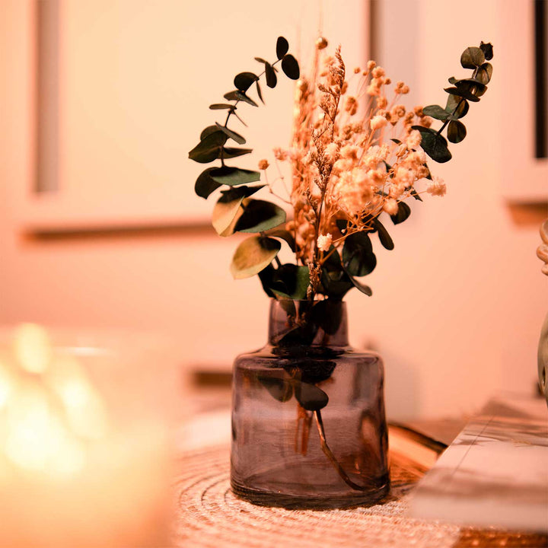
Which would be longer on a tape measure, the vase base or the vase neck? Tell me briefly. Answer: The vase base comes out bigger.
Can you estimate how long the round green leaf at (253, 256) is? Tell me briefly. Answer: Roughly 29 mm at its longest.
Estimate how far from the lens the glass vase at (308, 414) is. Tell me briefly. Answer: 425 mm.
Not the pixel distance, the real one: how far is the dried flower bouquet at (330, 169) from the round green leaf at (253, 256)? Tell me briefly. Answer: Just about 62 mm.
In this image, is the glass vase at (308, 414) narrower than 100 mm? Answer: yes
